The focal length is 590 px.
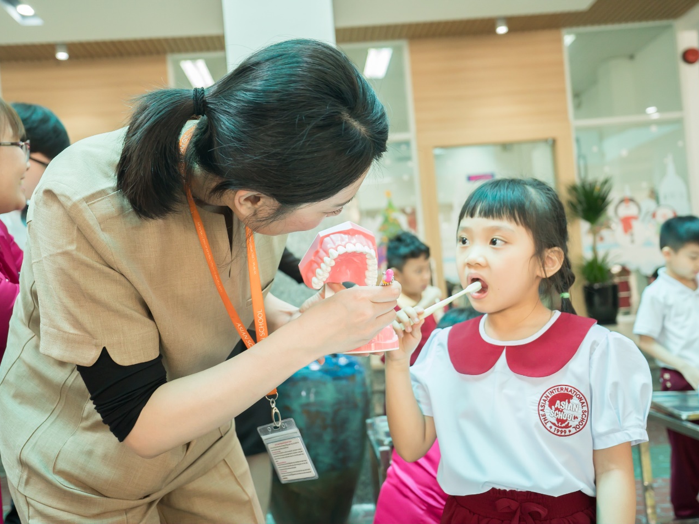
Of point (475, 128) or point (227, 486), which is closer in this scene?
point (227, 486)

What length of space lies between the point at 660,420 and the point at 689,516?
0.88m

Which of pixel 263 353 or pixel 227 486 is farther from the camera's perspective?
pixel 227 486

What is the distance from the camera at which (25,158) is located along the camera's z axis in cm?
152

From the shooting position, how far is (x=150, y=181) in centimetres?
95

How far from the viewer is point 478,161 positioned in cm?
639

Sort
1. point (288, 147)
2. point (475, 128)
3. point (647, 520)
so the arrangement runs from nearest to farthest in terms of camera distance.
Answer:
point (288, 147) → point (647, 520) → point (475, 128)

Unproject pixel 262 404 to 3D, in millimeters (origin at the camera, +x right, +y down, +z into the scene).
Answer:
(-333, 549, 2262)

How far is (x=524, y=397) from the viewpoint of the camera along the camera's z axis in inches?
52.0

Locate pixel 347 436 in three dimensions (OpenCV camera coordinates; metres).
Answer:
(-0.01, 0.73, 2.48)

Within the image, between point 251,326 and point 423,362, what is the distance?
17.9 inches

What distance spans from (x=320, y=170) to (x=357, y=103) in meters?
0.14

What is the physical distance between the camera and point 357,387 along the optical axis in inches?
99.0

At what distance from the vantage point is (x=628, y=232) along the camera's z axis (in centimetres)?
635

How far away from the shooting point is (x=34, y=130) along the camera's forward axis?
1.93 metres

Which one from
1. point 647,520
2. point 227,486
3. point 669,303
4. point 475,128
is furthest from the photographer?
point 475,128

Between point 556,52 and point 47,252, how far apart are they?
6.46m

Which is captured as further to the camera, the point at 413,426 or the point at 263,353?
the point at 413,426

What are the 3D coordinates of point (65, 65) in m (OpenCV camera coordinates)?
(-3.03, -2.10, 6.32)

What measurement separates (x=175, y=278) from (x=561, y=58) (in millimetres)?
6303

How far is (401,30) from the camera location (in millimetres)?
6112

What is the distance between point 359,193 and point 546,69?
2428mm

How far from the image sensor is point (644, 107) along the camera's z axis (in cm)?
650
